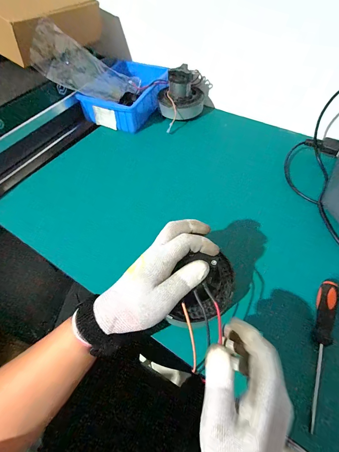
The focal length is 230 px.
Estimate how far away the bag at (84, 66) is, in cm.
60.5
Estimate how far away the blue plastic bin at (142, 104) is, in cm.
66.7
